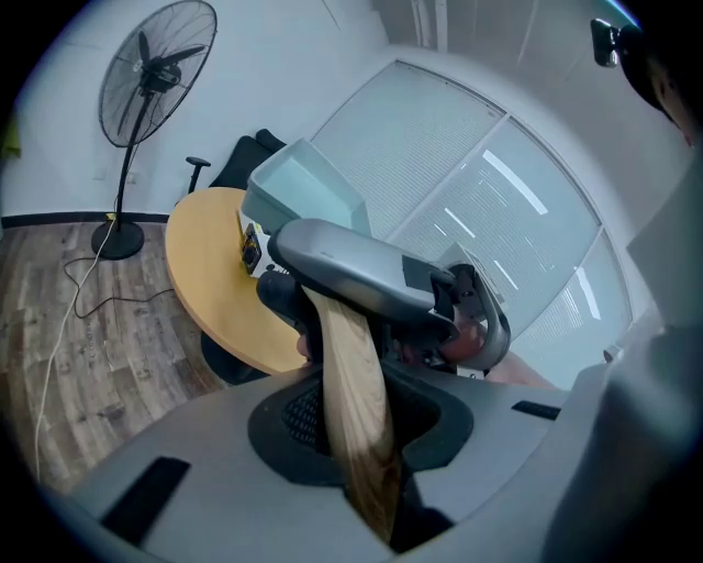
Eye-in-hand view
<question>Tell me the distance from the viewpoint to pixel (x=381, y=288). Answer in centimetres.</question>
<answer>6.6cm</answer>
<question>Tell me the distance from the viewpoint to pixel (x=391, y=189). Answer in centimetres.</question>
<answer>98.0cm</answer>
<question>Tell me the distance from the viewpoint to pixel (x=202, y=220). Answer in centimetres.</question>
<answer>34.8cm</answer>
